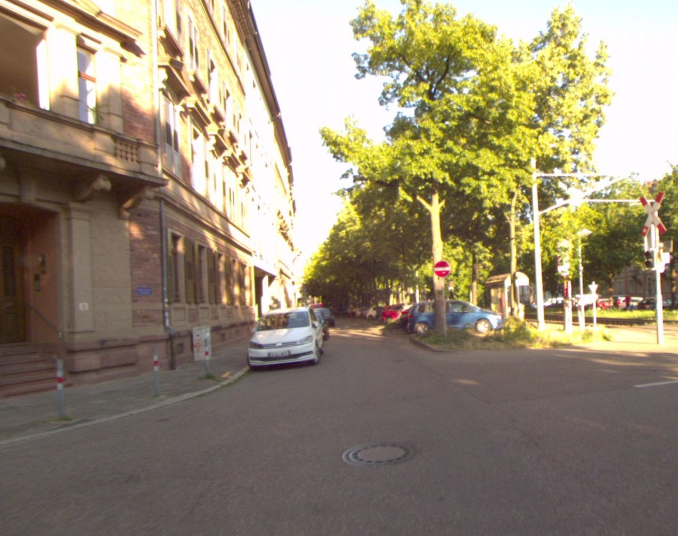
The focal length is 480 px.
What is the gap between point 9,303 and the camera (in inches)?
478

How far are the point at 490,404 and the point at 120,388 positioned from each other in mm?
8619

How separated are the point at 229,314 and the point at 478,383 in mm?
14596

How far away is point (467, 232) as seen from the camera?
90.9 ft

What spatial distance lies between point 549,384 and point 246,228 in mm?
20600

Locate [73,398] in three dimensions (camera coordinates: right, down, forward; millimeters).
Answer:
(-5261, 2720, 10727)

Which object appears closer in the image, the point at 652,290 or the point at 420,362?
the point at 420,362

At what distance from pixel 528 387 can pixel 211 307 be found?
13.2m

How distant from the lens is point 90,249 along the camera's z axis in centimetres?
1218

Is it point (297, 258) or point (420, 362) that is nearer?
point (420, 362)

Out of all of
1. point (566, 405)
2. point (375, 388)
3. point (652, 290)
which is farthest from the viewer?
point (652, 290)

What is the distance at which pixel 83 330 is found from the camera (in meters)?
11.7

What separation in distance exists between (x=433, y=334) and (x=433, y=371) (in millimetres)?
7954

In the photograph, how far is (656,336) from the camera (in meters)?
16.2

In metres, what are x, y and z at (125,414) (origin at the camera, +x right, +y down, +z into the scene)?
(-3.61, 2.59, 9.00)

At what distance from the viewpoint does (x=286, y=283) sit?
44.2m

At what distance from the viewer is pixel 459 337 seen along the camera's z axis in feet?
54.1

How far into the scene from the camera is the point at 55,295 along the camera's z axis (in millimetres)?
11630

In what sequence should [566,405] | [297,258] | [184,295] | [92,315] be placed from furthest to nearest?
1. [297,258]
2. [184,295]
3. [92,315]
4. [566,405]

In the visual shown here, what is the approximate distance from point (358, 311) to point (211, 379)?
51750 millimetres

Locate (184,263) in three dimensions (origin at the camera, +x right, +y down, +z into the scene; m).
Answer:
(-4.51, -0.07, 15.79)

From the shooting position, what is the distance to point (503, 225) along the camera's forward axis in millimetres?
26605

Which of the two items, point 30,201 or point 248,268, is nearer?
point 30,201
